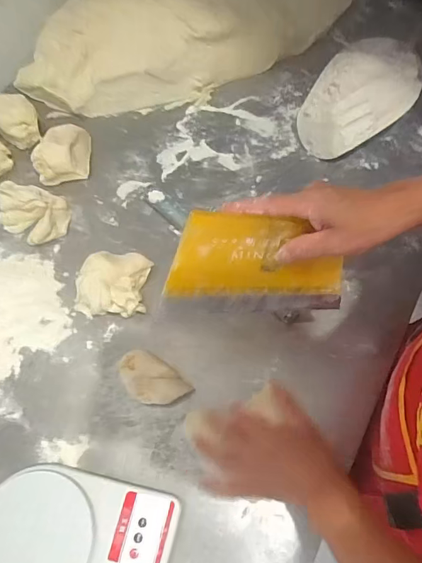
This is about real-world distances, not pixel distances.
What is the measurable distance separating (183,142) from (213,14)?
0.21 m

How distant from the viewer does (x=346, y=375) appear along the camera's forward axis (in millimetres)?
528

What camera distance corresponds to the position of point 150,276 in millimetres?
615

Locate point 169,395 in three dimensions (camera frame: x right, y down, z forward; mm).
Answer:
(-48, 142, 526)

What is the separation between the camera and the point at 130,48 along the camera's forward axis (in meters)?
0.70

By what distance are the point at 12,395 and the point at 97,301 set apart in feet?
0.53

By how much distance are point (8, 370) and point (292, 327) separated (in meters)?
0.38

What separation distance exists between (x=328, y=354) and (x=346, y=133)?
32.9cm

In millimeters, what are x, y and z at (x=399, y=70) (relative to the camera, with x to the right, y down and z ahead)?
(286, -316, 619)

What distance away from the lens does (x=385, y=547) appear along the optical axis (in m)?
0.33

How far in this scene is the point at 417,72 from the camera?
0.62m

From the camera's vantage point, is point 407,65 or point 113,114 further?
point 113,114

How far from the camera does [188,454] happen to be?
506 mm

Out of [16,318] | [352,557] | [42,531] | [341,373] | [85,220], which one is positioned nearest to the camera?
[352,557]

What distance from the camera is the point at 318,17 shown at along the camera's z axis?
0.76m

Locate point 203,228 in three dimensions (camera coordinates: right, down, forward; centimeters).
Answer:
(-0.5, -4.7, 38.3)

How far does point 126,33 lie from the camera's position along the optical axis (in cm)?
69.4

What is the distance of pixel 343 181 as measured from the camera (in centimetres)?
64.2

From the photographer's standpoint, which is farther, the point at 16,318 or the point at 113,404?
the point at 16,318

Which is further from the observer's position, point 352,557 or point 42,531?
point 42,531

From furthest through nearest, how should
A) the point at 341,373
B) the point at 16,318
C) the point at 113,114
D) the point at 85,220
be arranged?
1. the point at 113,114
2. the point at 85,220
3. the point at 16,318
4. the point at 341,373

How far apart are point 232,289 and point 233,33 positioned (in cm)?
50.4

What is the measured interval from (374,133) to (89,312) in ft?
1.62
